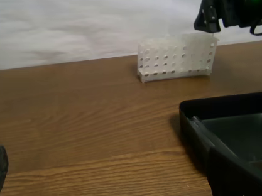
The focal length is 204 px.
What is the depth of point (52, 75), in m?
0.559
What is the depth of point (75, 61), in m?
0.637
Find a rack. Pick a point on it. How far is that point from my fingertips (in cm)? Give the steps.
Where the fingertips would meet: pixel (105, 158), depth ≈ 9.7 cm
Rack: pixel (176, 60), depth ≈ 47.8 cm
Ahead = object depth - fingertip depth = 47.8 - 9.7 = 38.1 cm
Right of the fingertips ≈ 16.7 cm
Down from the fingertips ≈ -9.1 cm
Total distance = √(ahead² + right² + down²) = √(38.1² + 16.7² + (-9.1)²) = 42.6 cm
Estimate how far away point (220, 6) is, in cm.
35.3
